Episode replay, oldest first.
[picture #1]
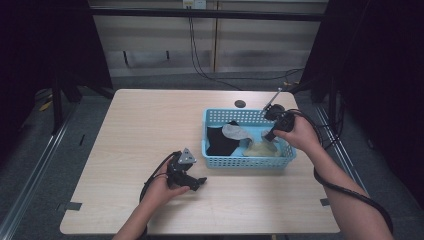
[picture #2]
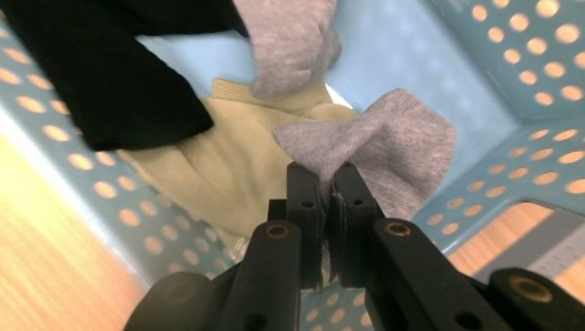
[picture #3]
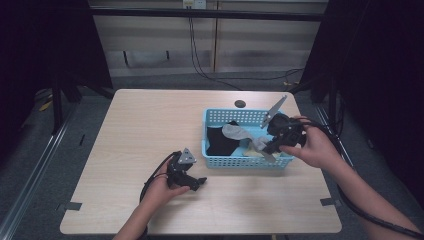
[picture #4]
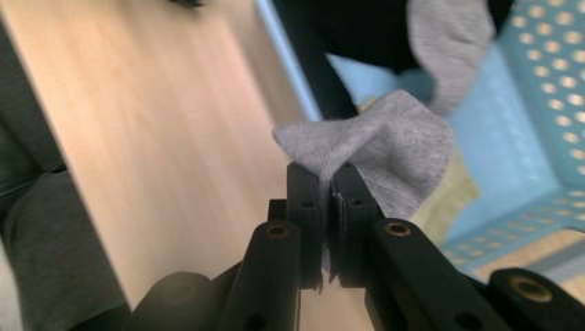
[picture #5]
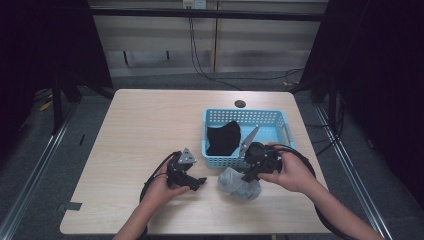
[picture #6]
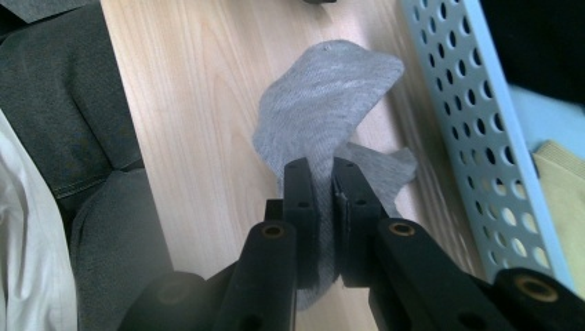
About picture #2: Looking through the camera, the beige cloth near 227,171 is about 18.2 cm away.
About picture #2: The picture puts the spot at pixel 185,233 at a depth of 14.2 cm.
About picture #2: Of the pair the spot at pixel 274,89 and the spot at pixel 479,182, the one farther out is the spot at pixel 479,182.
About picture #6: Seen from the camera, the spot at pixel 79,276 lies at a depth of 29.1 cm.
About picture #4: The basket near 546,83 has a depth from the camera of 25.0 cm.
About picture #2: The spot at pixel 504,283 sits 5.5 cm from the camera.
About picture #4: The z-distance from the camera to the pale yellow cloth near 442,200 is 26.0 cm.
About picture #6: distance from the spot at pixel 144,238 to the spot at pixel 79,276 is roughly 6.8 cm
